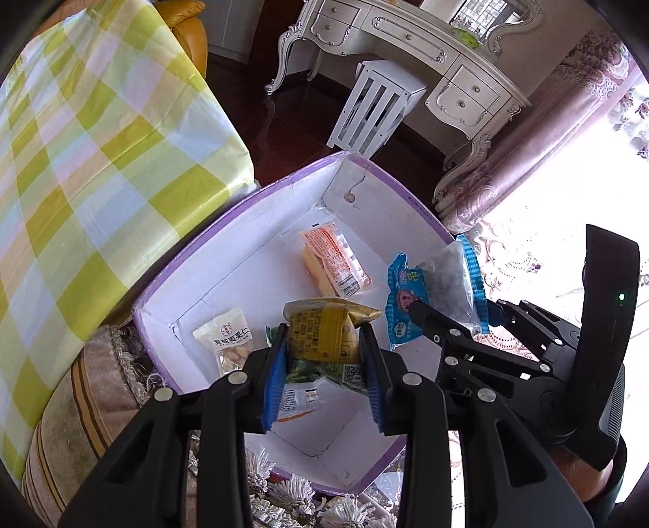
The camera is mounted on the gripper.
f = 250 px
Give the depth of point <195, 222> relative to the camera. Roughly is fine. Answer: around 18 cm
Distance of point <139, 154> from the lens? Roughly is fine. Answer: around 16 cm
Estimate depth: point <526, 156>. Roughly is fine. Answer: around 65 cm
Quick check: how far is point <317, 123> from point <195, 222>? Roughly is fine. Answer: around 131 cm
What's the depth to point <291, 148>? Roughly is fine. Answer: around 107 cm
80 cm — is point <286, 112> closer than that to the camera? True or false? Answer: false
